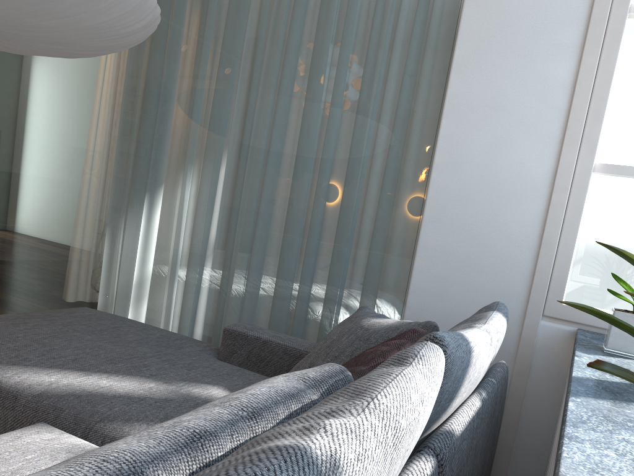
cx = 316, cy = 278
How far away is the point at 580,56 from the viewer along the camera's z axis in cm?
190

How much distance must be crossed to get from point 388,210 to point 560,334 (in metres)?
0.80

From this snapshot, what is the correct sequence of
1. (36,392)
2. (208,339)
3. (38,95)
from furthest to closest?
1. (38,95)
2. (208,339)
3. (36,392)

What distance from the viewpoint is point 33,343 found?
1916 millimetres

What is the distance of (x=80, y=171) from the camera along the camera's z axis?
3003mm

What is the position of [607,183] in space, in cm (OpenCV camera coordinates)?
(1374, -453, 2587)

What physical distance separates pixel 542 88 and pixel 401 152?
55cm

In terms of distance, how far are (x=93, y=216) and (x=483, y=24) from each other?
2.14m

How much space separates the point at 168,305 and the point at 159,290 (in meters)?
0.10

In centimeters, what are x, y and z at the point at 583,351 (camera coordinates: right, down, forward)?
(72, 19, 147)

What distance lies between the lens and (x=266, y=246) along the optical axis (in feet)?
8.17

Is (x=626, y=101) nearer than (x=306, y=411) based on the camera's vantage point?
No

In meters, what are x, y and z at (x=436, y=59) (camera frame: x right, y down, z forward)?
(0.46, -0.85, 2.12)

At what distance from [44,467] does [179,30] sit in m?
2.21

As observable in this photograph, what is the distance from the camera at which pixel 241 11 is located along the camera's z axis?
2506 mm

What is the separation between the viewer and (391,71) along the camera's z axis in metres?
2.20

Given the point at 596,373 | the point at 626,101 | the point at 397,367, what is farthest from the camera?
the point at 626,101

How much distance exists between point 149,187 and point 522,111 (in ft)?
5.88

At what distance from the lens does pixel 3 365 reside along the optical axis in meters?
1.69

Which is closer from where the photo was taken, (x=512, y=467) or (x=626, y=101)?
(x=512, y=467)

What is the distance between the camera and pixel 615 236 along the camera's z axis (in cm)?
2603

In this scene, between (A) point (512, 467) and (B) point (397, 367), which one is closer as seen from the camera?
(B) point (397, 367)

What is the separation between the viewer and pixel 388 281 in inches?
88.1
